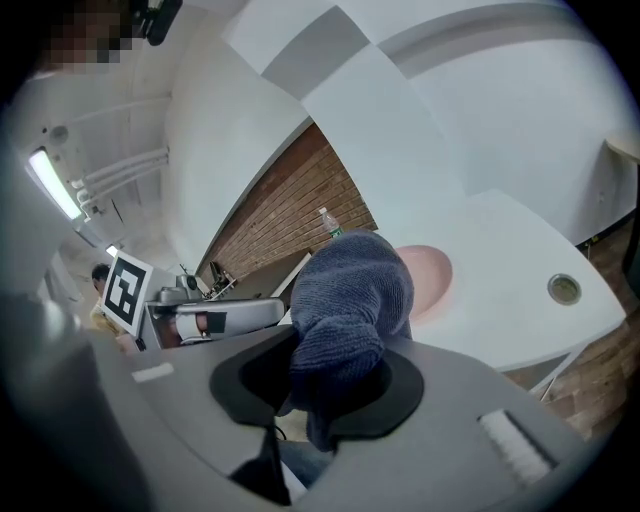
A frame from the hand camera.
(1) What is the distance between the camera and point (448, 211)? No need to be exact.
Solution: 47 centimeters
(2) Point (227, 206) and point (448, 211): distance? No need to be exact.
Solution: 163 centimeters
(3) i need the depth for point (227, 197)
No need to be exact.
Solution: 123 centimeters
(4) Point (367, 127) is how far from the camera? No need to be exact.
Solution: 51 centimeters
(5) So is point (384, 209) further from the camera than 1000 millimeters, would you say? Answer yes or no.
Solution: no
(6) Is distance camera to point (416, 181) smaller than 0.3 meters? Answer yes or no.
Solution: no
